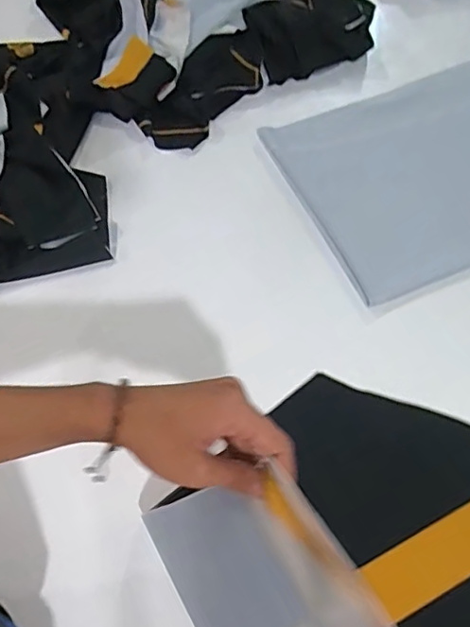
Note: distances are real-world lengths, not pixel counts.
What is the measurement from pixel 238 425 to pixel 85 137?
0.54 m

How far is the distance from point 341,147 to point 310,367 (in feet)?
1.04

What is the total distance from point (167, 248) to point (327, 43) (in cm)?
41.2

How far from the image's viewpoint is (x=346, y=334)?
0.67 meters

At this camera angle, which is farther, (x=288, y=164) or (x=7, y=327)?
(x=288, y=164)

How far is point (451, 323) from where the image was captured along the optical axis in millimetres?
694

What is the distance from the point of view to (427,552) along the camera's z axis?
558 millimetres

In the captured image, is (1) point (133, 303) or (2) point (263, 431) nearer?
(2) point (263, 431)

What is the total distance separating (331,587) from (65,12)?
83.4 centimetres

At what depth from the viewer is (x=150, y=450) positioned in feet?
1.17

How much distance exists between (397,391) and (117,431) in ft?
1.27

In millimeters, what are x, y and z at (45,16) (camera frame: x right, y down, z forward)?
(-276, -428, 854)

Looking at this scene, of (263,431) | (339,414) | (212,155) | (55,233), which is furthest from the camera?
(212,155)

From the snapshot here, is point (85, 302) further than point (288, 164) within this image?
No

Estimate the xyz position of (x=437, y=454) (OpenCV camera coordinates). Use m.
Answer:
(0.209, 0.147, 0.594)

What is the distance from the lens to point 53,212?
0.70 m

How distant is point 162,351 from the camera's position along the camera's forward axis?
653mm

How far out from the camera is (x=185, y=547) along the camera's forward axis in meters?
0.47

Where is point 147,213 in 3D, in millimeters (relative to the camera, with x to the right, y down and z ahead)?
(-109, -123, 715)

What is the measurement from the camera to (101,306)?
66.7cm

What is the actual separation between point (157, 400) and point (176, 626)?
26.8 cm

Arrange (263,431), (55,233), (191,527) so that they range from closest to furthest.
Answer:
(263,431) → (191,527) → (55,233)

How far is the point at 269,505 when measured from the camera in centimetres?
38.1
